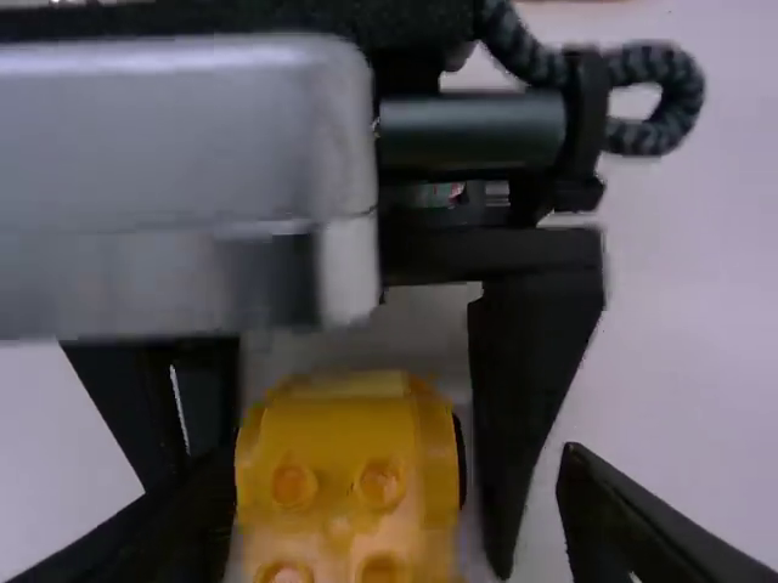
Q1. What distance lies between the pale-yellow plastic block and the tips of the gripper?
A1. about 1.0 cm

